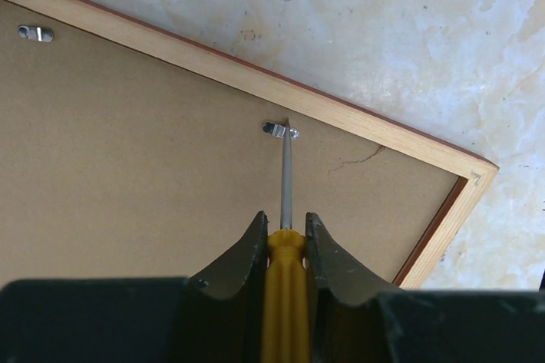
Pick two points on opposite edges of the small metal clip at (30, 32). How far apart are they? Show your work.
True size ≈ 2.2 cm
Edge pixels: (18, 30), (53, 36)
Size in pixels = √((53 - 18)² + (36 - 30)²) = 36 px
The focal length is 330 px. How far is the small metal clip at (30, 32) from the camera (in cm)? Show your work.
Distance = focal length × true size / size in pixels = 330 × 2.2 / 36 = 20.2 cm
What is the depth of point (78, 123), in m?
0.220
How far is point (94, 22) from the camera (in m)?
0.188
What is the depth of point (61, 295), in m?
0.034
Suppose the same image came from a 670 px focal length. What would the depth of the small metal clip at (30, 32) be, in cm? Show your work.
Distance = focal length × true size / size in pixels = 670 × 2.2 / 36 = 40.9 cm
